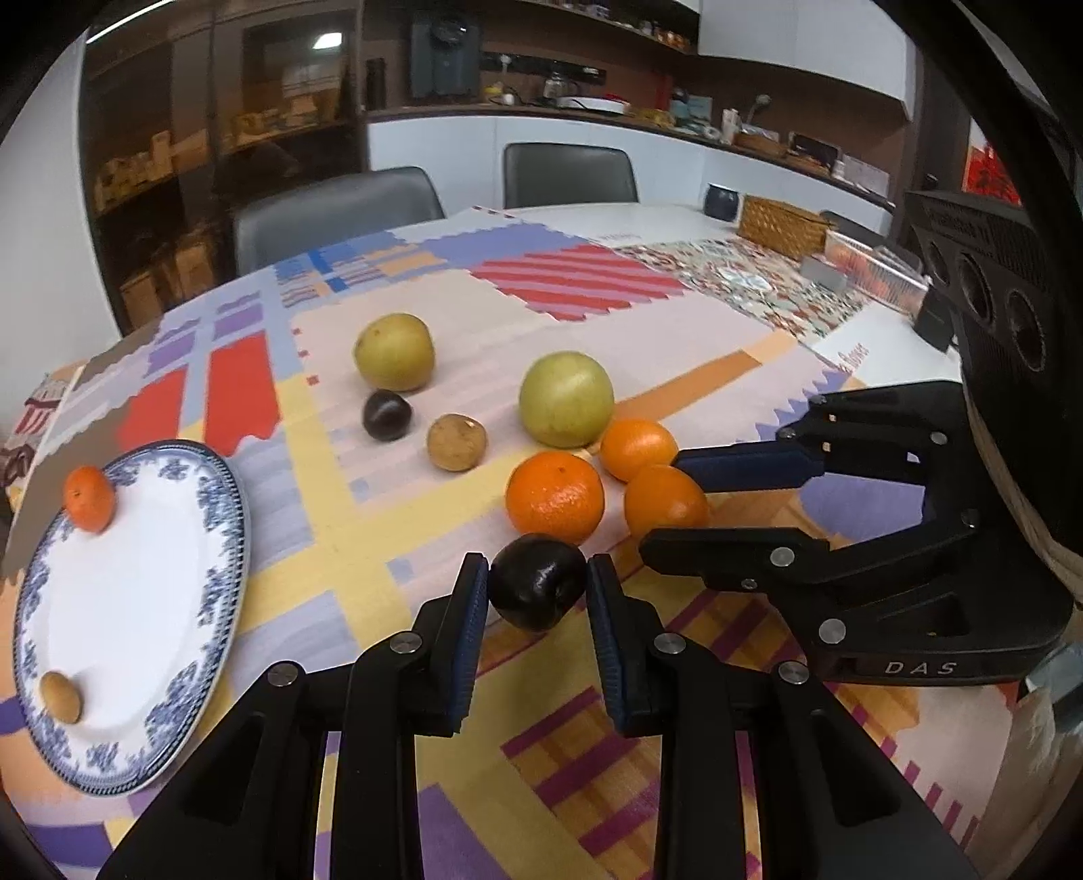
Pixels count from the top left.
> Give the 3D coordinates of the dark plum relative to the camera origin, in millimetres, with the axis convention x right, y down, z forward.
[0, 34, 112]
